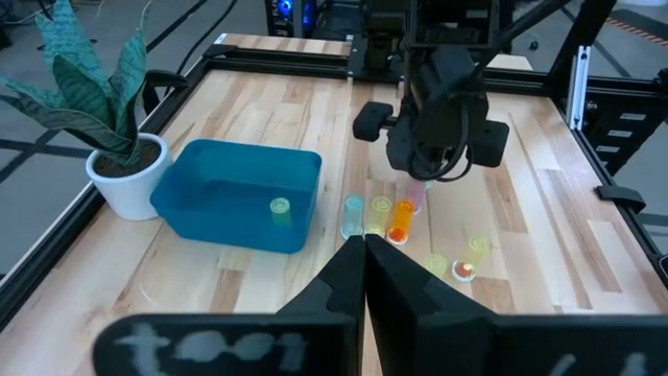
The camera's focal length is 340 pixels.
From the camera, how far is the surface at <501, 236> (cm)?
~44.2 centimetres
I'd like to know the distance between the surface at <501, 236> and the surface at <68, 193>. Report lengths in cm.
~185.7 centimetres
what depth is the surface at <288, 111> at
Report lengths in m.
~0.627 metres
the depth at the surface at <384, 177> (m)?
~0.513 metres
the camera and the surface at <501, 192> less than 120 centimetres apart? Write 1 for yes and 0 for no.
1
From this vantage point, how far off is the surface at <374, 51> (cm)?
~67.4 centimetres
